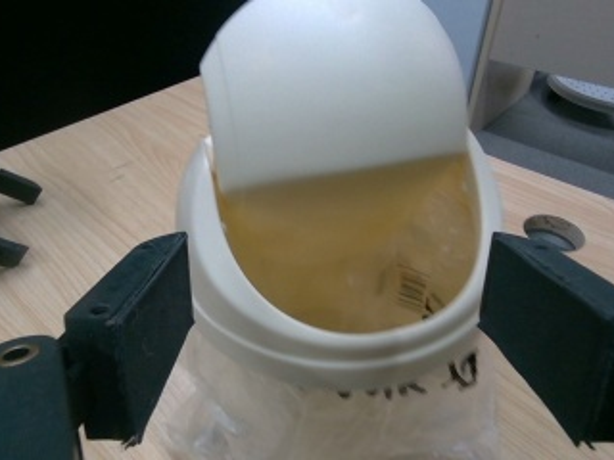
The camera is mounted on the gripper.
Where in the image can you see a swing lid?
column 330, row 87

